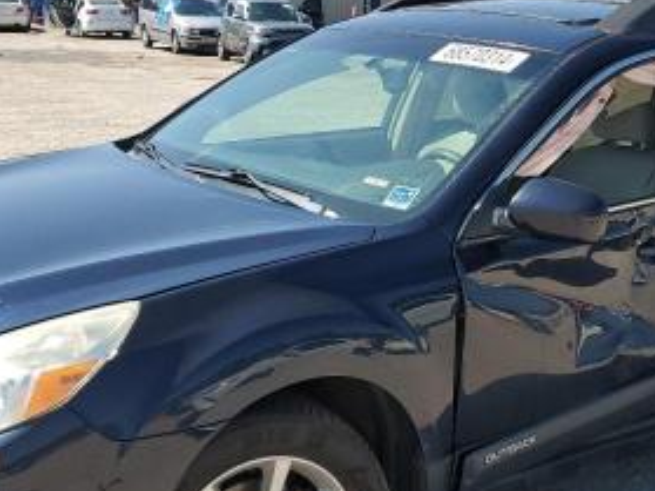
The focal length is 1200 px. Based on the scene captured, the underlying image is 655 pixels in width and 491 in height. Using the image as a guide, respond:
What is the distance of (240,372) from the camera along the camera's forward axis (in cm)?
287

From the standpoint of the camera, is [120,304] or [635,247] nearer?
[120,304]

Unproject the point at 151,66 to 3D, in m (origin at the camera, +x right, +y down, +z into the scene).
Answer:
(-4.12, -4.16, 28.72)

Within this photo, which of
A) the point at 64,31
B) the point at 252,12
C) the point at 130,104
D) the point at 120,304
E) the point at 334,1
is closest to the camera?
the point at 120,304

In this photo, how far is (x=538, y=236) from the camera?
3447 mm

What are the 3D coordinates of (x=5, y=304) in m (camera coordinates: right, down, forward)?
(-0.76, 0.14, 2.86)

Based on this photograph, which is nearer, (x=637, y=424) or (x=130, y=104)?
(x=637, y=424)

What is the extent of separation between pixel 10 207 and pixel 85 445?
1.19 m

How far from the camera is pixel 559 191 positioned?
11.1ft

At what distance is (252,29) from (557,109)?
85.2ft

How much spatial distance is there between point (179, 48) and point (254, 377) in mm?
32331

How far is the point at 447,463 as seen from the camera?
3.39 metres

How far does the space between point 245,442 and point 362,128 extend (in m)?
1.57

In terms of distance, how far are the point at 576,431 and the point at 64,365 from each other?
174 cm

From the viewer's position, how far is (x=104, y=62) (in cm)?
2985

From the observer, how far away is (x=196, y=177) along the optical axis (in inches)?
154

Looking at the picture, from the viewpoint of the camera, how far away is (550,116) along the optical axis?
3.64m

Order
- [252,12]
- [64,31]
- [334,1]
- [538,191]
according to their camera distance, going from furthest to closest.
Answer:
1. [334,1]
2. [64,31]
3. [252,12]
4. [538,191]

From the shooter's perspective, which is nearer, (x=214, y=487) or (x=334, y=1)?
(x=214, y=487)

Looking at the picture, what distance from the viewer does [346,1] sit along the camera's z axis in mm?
58451

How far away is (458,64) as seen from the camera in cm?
400

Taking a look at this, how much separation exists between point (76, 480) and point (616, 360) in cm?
188

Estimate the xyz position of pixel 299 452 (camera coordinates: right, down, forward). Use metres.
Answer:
(-0.07, 0.52, 3.01)
